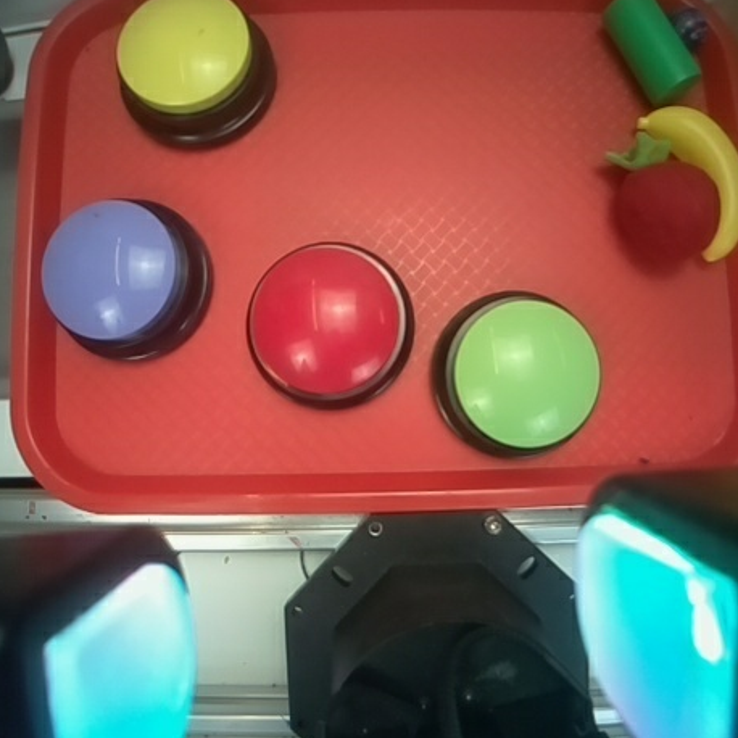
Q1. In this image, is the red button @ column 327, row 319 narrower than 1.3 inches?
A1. No

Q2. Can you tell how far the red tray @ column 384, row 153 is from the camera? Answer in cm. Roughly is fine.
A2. Roughly 29 centimeters.

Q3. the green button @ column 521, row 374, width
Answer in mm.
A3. Best guess: 76 millimeters.

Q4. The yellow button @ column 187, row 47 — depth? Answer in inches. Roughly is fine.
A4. Its depth is about 10 inches.

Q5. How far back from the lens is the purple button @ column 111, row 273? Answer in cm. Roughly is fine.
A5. I'd say 25 centimeters.

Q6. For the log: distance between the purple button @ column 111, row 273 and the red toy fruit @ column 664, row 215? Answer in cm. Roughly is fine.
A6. About 28 centimeters.

